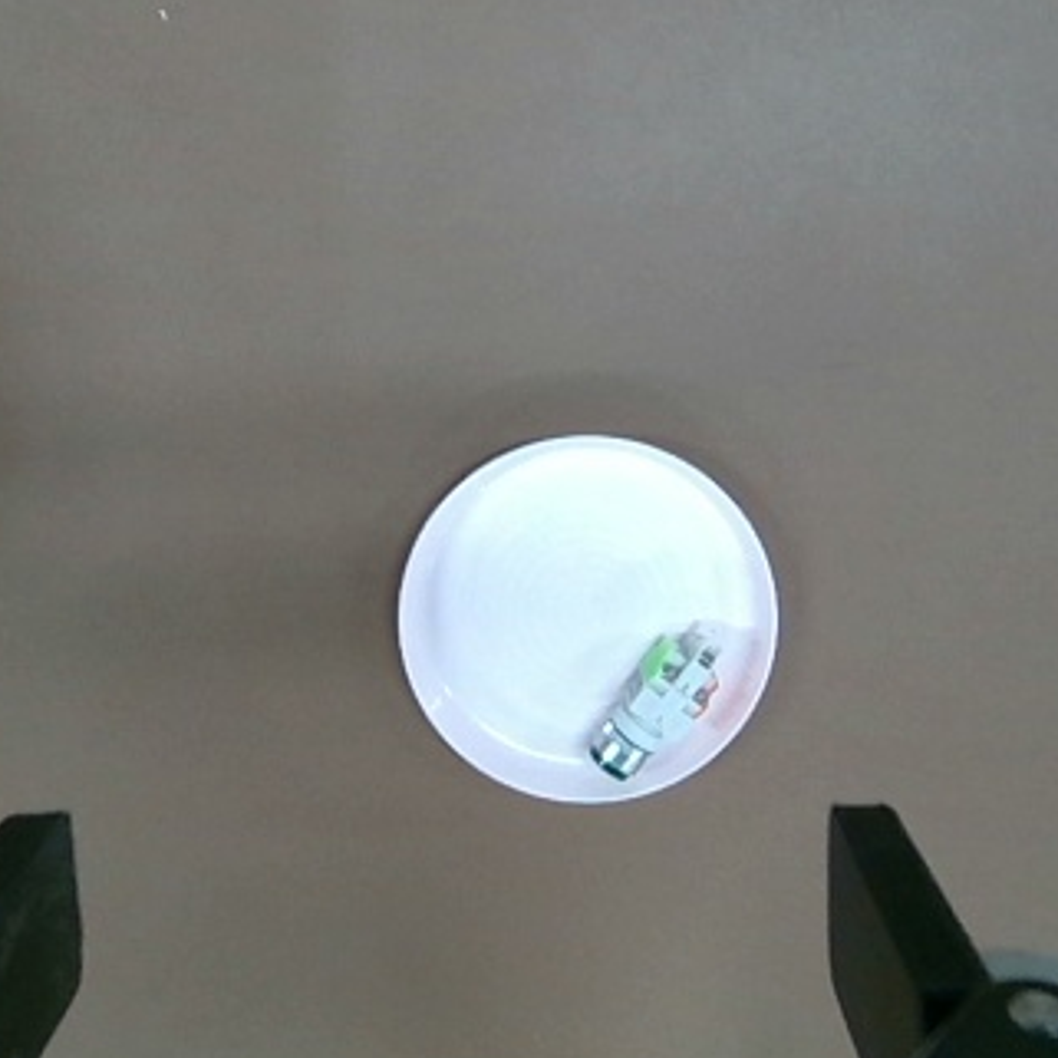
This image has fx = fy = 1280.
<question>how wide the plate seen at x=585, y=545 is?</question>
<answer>18.3cm</answer>
